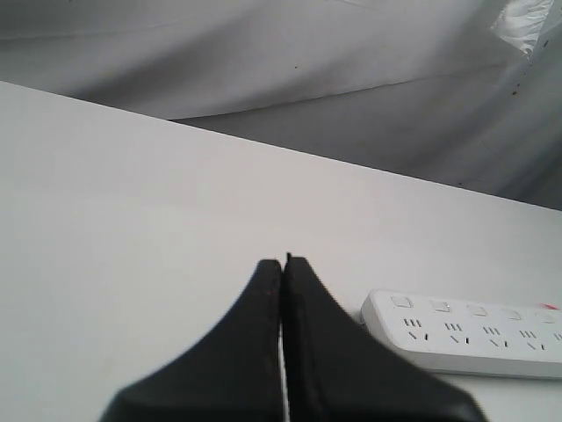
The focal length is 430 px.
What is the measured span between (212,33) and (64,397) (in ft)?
2.30

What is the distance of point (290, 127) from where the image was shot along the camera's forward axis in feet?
3.25

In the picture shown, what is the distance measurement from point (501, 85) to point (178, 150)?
824 mm

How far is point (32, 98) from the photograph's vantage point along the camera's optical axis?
58.3cm

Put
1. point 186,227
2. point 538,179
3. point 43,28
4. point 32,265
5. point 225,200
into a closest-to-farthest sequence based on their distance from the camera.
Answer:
point 32,265
point 186,227
point 225,200
point 43,28
point 538,179

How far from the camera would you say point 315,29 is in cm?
87.3

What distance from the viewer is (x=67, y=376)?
11.20 inches

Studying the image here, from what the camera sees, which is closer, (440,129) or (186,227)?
(186,227)

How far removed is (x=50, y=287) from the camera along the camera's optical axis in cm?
33.8

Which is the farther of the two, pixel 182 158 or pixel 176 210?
pixel 182 158

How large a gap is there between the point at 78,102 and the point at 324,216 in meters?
0.38

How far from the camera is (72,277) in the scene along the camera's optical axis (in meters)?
0.35

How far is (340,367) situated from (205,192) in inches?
18.03

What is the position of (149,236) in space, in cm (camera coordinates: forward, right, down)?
(41.8, -12.5, 4.4)

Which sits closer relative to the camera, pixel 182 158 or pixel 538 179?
pixel 182 158

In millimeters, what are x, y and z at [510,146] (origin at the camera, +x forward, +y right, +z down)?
(1125, 596, -116)

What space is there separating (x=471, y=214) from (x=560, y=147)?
2.134ft

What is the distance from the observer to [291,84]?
0.93 m

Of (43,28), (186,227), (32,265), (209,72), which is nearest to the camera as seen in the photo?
(32,265)

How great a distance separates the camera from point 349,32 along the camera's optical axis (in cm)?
89.2

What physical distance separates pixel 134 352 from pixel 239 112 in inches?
27.26

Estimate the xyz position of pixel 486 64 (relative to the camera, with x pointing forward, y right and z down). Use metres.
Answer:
(0.994, 0.471, -0.289)

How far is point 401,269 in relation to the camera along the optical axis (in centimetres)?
49.8
